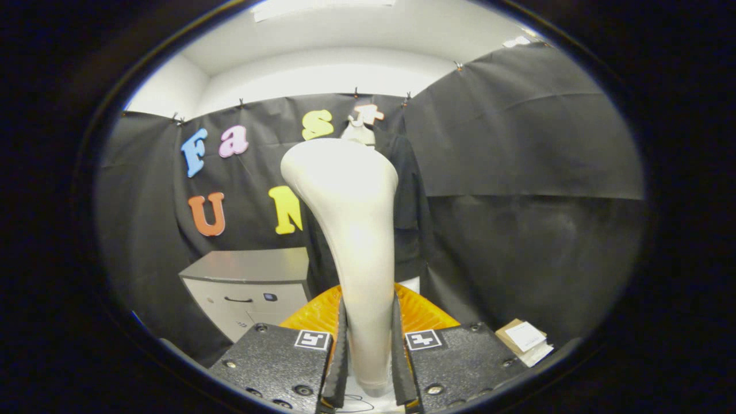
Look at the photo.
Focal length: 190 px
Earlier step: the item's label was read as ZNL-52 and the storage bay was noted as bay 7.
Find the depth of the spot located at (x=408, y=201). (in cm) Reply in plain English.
The scene depth at the spot located at (x=408, y=201) is 60.1cm.

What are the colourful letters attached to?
The black cloth on the wall

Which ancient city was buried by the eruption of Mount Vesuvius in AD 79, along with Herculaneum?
The city of Pompeii was buried by the eruption.

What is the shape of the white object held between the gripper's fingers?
It is long and slender, flaring out into a wide, rounded top.

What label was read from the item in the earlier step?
ZNL-52

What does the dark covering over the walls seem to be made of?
Black fabric

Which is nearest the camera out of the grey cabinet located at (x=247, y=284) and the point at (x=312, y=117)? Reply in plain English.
Between the grey cabinet located at (x=247, y=284) and the point at (x=312, y=117), the lens is nearest to the grey cabinet located at (x=247, y=284).

